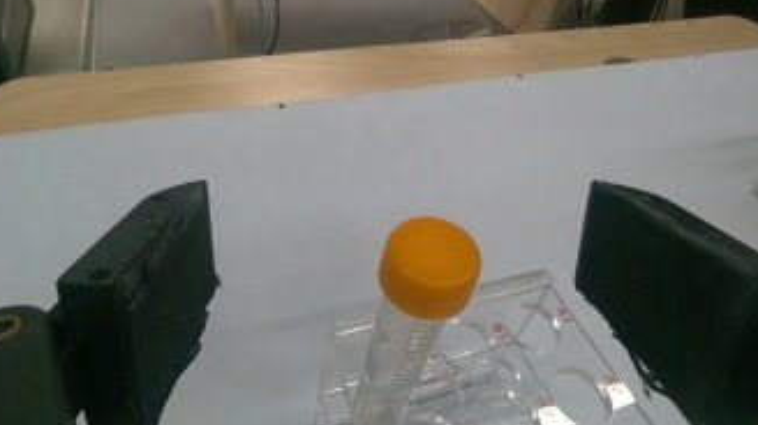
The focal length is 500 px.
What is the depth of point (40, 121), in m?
0.346
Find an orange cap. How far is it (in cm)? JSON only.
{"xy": [430, 255], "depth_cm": 10.6}
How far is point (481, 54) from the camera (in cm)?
47.4
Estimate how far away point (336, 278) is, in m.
0.248
